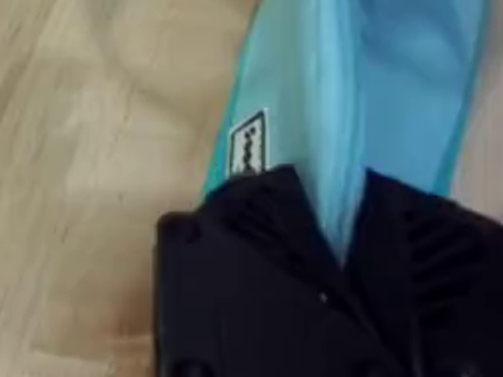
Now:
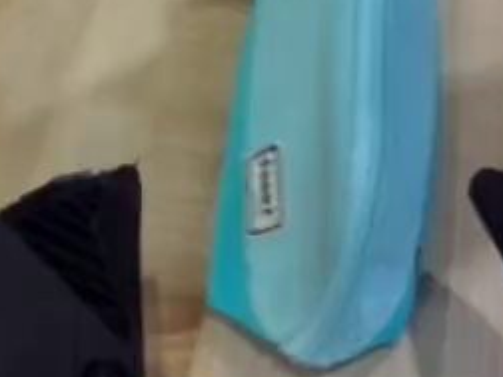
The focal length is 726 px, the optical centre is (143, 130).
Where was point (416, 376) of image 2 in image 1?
out of view
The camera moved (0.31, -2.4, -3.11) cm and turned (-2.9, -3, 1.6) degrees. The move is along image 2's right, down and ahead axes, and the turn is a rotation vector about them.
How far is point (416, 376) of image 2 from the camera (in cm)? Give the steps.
Same point in image 1: out of view, so can't triangulate
Depth ≈ 27.6 cm
